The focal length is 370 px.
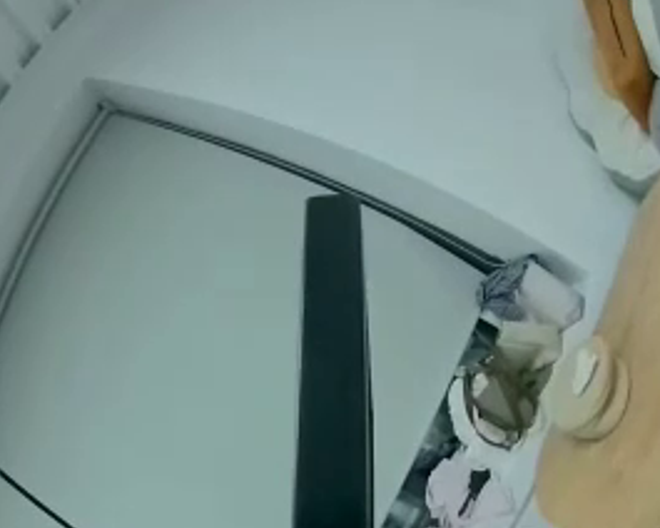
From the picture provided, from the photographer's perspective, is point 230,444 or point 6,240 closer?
point 230,444

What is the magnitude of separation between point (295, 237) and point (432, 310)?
580 millimetres

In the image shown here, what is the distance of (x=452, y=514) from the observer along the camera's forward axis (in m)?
0.98

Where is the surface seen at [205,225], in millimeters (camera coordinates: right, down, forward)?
(-484, -165, 1504)

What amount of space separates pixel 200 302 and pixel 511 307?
1.12m

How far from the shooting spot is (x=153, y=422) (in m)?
1.22

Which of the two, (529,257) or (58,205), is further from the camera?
(58,205)

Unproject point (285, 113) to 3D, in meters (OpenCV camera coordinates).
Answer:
(-0.155, -0.538, 1.389)

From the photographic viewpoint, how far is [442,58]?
1.46 meters

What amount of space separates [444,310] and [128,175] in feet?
4.70

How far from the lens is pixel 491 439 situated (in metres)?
1.00

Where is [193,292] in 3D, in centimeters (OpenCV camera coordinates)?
(-51.5, 9.0, 140.1)

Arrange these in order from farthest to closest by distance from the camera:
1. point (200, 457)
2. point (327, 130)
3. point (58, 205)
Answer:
point (58, 205)
point (327, 130)
point (200, 457)

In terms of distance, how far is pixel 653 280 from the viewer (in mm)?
718

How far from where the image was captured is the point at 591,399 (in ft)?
1.93

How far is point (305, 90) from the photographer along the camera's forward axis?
1.42 metres

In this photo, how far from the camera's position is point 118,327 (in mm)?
1363

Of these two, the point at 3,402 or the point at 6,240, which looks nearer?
the point at 3,402

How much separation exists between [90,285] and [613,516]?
5.907 ft

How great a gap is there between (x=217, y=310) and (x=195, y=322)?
0.316 ft

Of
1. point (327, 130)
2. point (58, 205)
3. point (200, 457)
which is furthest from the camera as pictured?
point (58, 205)

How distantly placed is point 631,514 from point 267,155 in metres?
1.62

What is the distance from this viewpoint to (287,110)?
139.2 cm
